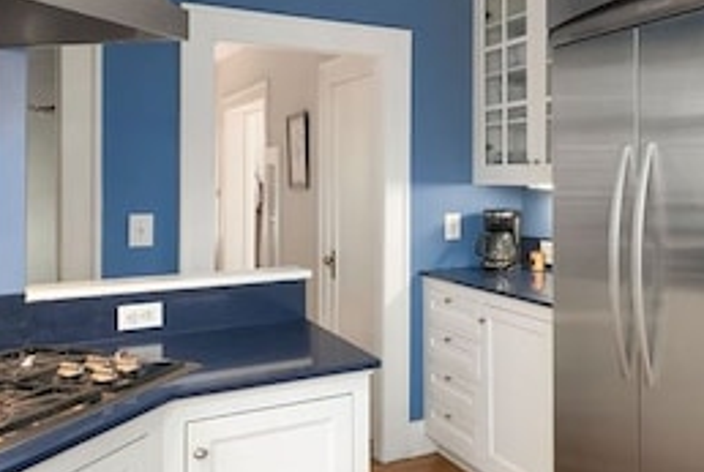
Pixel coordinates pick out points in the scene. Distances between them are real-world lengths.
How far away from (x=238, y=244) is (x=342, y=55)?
3.21m

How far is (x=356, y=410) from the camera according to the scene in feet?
6.17

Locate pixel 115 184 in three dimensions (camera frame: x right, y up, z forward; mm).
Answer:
(-923, 229, 3237)

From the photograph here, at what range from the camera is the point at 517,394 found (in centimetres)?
293

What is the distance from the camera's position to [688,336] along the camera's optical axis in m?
1.89

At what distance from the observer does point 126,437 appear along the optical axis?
1.61 m

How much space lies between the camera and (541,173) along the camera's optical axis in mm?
3171

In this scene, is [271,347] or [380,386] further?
[380,386]

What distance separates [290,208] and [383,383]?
1832mm

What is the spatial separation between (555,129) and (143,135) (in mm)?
1761

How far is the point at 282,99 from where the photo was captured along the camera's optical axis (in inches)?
207

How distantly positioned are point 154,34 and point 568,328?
155 cm

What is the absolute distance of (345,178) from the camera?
163 inches

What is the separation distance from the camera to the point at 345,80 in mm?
4053

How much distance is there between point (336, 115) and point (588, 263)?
2.23 m

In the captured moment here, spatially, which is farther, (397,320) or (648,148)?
(397,320)

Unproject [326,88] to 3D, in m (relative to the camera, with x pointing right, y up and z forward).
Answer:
(-0.12, 0.86, 4.27)

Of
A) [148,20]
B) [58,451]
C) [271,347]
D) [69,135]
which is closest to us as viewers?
[58,451]

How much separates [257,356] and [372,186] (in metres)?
1.95

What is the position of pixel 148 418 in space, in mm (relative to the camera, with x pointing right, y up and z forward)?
(-397, -370, 1671)

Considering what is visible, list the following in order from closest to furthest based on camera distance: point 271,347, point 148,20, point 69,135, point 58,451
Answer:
1. point 58,451
2. point 148,20
3. point 271,347
4. point 69,135

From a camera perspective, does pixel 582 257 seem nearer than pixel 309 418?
No

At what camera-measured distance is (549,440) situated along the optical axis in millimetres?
2728
